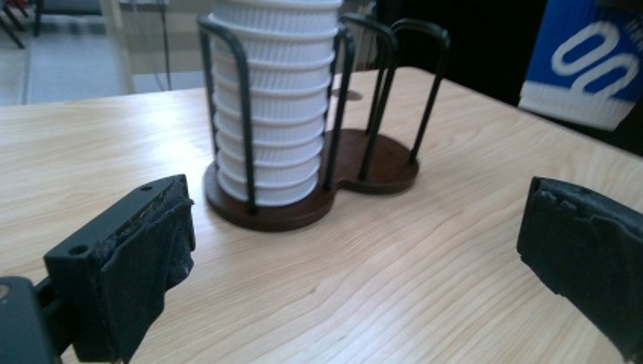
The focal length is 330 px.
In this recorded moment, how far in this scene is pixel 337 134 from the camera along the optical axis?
0.785 ft

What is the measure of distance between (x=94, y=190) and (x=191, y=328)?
0.147 meters

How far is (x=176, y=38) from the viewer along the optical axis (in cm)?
134.3

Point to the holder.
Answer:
(357, 160)

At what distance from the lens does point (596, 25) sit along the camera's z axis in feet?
0.575

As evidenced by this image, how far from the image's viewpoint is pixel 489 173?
34.6 centimetres

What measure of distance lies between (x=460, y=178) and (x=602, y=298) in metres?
0.277

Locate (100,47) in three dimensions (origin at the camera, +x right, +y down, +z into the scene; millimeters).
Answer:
(-1739, -1060, 2571)

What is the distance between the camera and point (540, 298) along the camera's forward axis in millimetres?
214

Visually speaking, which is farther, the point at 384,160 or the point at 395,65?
the point at 384,160

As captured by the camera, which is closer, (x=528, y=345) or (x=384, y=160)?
(x=528, y=345)

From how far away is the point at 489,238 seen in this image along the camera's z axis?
258 millimetres

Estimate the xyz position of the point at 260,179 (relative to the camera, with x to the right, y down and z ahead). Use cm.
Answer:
(-4.2, -0.2, 22.5)

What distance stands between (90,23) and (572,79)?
13.228 feet

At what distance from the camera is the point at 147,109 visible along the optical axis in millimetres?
370

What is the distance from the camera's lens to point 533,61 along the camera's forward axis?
0.677 ft

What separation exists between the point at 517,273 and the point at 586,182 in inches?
8.18

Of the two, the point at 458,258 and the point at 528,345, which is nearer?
the point at 528,345
